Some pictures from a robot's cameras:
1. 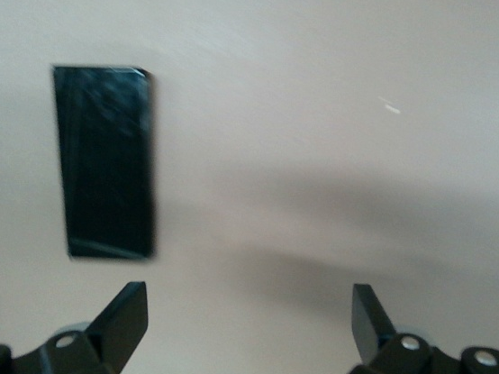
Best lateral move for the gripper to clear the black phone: right.
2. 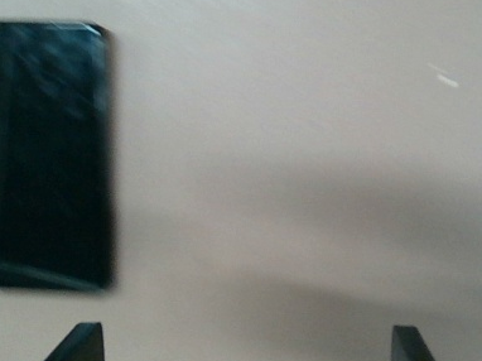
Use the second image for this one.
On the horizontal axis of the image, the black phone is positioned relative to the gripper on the left.
